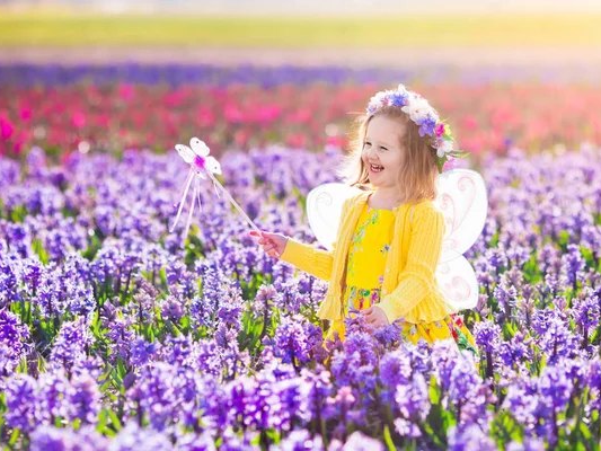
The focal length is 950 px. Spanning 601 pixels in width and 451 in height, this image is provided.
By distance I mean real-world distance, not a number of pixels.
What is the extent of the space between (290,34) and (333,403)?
59967 mm

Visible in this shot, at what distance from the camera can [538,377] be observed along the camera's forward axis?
482 cm

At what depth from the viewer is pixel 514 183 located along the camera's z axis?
10585 millimetres

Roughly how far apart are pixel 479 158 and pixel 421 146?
8539mm

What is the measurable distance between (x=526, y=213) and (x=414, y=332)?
143 inches

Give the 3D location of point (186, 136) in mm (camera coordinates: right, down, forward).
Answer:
(-1879, -1460, 15629)

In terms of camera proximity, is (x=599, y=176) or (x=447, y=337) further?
(x=599, y=176)

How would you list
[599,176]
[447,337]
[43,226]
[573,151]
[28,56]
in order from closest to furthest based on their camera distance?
[447,337], [43,226], [599,176], [573,151], [28,56]

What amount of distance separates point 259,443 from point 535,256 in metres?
3.76

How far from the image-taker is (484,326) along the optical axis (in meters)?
5.11

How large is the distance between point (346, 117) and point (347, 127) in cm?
97

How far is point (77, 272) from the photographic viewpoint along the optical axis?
650 centimetres

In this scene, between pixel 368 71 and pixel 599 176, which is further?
pixel 368 71

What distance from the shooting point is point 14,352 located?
518 centimetres

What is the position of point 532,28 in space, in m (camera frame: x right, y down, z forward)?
(16.00, -13.55, 64.91)

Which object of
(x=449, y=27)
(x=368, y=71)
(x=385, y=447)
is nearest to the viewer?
(x=385, y=447)

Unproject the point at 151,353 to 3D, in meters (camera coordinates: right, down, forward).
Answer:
(-0.79, 0.68, 5.02)

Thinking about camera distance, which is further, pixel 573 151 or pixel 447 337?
pixel 573 151

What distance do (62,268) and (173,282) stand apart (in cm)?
85

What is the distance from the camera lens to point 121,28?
66.6 meters

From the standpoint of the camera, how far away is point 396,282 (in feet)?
17.0

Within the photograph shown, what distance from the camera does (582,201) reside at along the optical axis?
9159 millimetres

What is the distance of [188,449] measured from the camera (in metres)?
3.65
